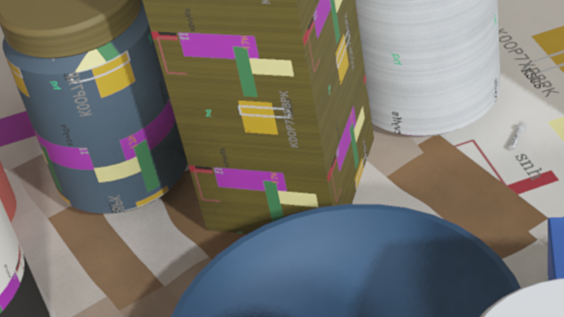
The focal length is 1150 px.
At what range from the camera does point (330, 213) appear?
0.492 metres

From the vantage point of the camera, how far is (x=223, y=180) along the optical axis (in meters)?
0.512

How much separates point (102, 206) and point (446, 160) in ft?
0.541

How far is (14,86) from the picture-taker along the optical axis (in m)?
0.653

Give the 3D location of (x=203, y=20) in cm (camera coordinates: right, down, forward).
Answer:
(-3.1, -5.4, 45.2)

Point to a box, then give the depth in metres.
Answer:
[256, 50], 0.455 metres

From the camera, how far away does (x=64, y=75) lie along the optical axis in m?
0.495

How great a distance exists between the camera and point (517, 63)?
59.9 cm

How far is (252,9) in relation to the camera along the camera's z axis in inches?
17.37

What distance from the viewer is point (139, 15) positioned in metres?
0.513

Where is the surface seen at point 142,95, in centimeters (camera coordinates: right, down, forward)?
(-6.2, -2.8, 51.8)

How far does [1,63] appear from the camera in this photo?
673 millimetres

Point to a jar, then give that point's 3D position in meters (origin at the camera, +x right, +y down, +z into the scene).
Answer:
(92, 82), at (-0.082, -0.033, 0.500)
